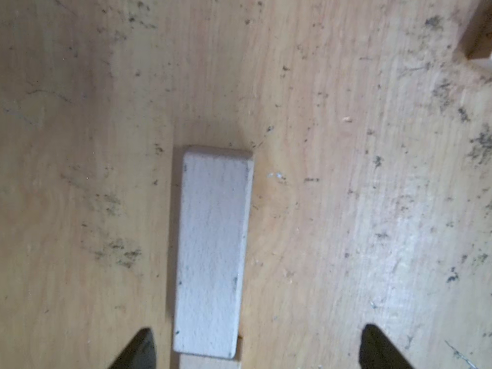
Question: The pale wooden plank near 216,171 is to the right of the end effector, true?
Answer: no

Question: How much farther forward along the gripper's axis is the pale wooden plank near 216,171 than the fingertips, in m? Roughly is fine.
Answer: It's 0.06 meters.

